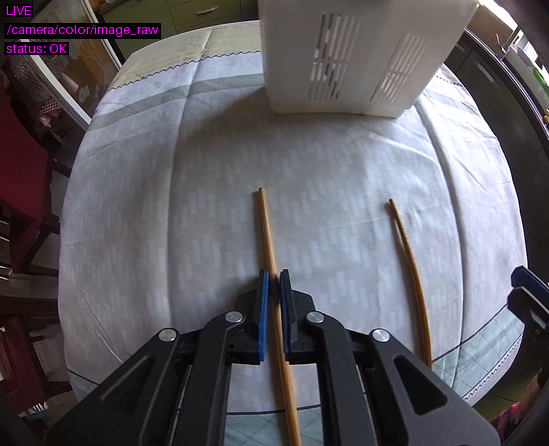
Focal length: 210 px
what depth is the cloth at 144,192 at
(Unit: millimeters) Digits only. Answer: 142
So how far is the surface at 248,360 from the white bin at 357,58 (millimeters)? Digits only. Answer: 172
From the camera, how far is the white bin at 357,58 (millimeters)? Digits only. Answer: 97
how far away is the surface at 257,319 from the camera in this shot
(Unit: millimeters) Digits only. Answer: 78
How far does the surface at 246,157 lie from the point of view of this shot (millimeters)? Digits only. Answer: 148
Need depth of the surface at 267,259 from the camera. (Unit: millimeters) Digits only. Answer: 131
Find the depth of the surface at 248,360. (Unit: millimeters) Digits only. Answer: 65
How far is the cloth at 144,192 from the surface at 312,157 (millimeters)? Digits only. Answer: 131
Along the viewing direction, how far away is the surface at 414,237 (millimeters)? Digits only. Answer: 134
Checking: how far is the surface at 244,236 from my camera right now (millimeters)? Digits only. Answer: 134
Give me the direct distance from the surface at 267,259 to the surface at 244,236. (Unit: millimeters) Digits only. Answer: 21
